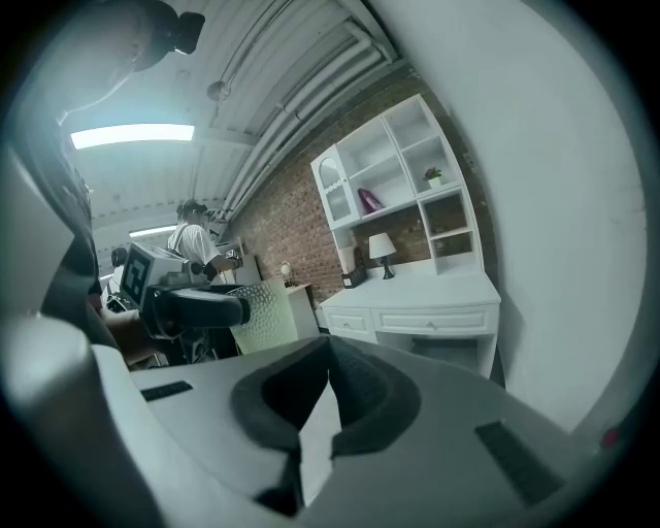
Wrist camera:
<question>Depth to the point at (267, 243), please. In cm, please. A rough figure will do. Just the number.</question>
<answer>255</answer>
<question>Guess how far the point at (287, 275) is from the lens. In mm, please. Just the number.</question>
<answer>2329</answer>
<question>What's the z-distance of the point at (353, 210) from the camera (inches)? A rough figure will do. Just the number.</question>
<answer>43</answer>
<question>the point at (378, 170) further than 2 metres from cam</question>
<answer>No.</answer>
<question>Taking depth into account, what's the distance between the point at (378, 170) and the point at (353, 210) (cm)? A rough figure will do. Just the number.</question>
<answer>37</answer>
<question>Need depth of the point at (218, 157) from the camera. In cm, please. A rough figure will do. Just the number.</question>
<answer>171</answer>
